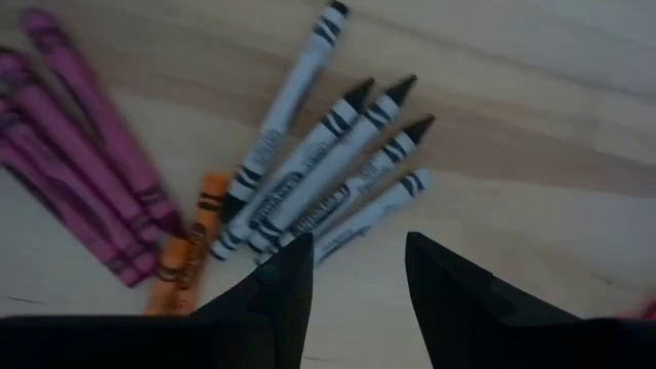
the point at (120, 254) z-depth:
13.0 cm
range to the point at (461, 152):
14.2 cm
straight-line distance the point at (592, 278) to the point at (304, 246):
15.4 cm
